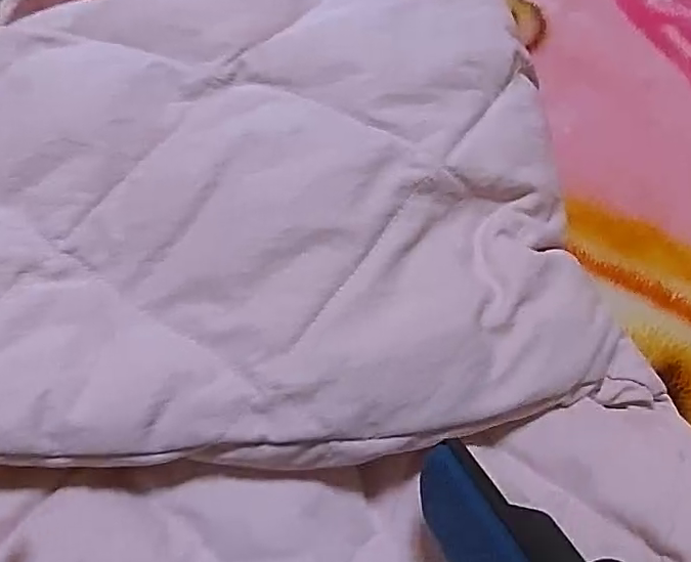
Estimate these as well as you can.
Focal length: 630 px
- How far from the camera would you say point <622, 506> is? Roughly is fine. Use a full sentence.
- The estimated depth of point <622, 506> from the camera is 13 centimeters.
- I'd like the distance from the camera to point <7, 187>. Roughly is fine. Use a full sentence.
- Point <7, 187> is at a depth of 16 centimeters.
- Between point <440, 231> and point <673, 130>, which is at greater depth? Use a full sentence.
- Ranking point <440, 231> and point <673, 130> by depth, the farther comes out as point <673, 130>.
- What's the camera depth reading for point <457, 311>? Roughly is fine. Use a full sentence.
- The camera sees point <457, 311> at a depth of 15 centimeters.
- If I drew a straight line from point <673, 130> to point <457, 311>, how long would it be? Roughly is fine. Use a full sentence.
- distance from point <673, 130> to point <457, 311> is roughly 18 centimeters
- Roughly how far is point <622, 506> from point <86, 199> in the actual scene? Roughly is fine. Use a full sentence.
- In the real scene, point <622, 506> and point <86, 199> are separated by 16 centimeters, point to point.
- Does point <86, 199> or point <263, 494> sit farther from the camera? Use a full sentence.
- Between point <86, 199> and point <263, 494>, the one lying at greater depth is point <86, 199>.
